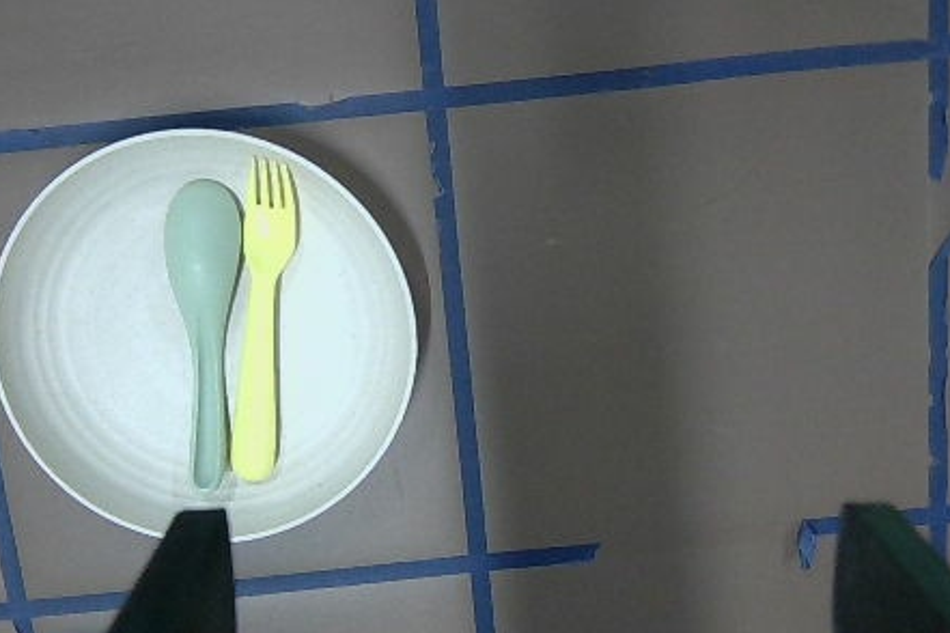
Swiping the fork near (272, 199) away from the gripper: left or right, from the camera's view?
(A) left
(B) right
(A) left
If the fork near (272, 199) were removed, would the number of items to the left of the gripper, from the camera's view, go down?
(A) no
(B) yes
(B) yes
